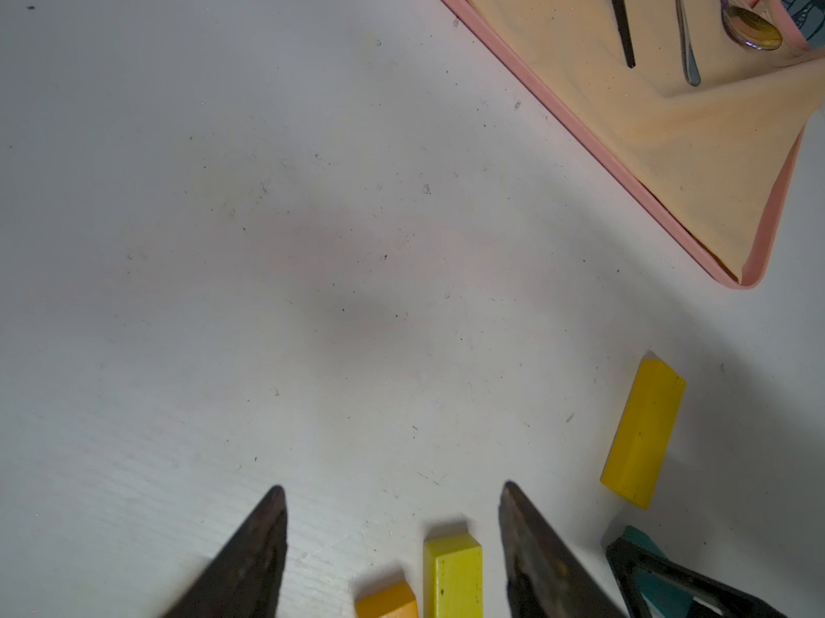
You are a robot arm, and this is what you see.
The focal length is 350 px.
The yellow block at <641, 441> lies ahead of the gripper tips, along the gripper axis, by 104 mm.
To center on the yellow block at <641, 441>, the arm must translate right.
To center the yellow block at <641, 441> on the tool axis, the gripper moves 167 mm right and 92 mm down.
